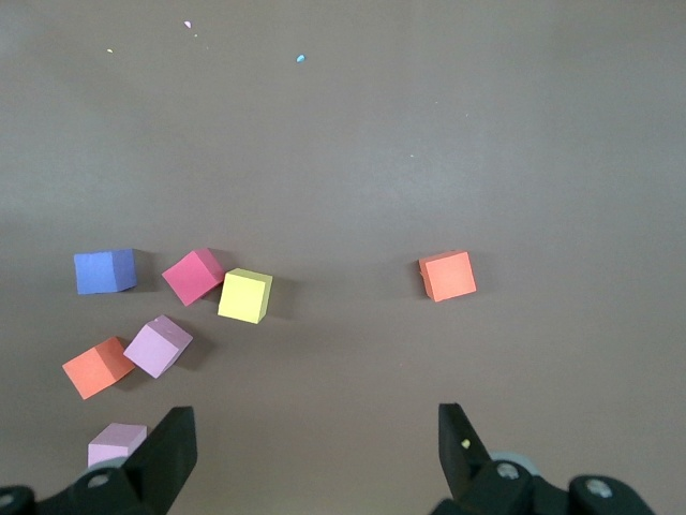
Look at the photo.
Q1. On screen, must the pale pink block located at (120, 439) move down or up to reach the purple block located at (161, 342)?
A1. up

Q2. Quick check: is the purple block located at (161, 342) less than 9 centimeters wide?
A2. yes

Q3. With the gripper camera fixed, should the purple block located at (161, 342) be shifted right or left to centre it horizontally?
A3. right

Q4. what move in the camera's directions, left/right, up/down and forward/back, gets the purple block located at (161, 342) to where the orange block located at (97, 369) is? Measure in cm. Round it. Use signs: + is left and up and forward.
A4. [+10, -4, +1]

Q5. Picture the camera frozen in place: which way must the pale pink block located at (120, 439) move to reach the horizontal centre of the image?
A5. right

